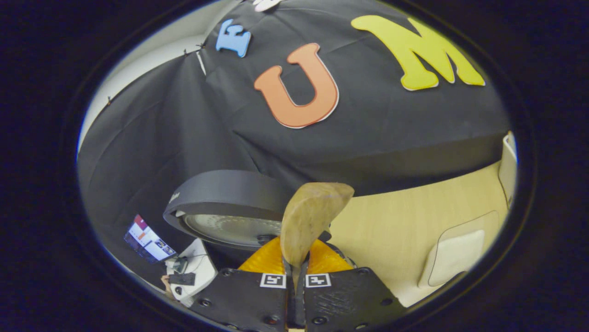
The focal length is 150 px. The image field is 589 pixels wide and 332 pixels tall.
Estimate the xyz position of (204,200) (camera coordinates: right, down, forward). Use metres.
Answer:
(-0.065, 0.018, 0.099)

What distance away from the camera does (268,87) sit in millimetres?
500

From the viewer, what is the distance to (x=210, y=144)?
0.680 m

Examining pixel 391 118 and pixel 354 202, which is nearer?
pixel 391 118

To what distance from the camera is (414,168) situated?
38.6cm

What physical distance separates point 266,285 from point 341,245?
0.424 metres

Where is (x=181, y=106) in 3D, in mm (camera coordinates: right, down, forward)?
(-659, -493, 617)

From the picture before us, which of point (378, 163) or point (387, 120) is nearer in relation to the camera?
point (387, 120)

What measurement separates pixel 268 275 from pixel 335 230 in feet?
1.526

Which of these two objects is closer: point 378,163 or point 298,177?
point 378,163

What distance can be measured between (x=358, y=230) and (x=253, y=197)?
0.432m

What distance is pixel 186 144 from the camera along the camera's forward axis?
70.4 centimetres

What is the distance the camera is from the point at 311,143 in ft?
1.889

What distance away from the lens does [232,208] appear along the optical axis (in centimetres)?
10.4

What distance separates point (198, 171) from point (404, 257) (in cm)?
101.9

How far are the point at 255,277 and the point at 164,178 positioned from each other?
0.983 metres

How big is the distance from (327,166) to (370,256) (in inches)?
16.71

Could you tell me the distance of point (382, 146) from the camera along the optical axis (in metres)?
0.414

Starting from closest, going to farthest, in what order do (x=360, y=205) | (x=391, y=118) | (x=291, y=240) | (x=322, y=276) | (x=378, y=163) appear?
(x=322, y=276)
(x=291, y=240)
(x=391, y=118)
(x=378, y=163)
(x=360, y=205)

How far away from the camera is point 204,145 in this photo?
674 millimetres

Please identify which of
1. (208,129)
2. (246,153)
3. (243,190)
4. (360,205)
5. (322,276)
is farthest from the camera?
(246,153)

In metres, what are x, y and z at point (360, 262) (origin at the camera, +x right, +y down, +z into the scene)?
(0.186, 0.252, 0.318)

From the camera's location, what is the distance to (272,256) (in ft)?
0.324
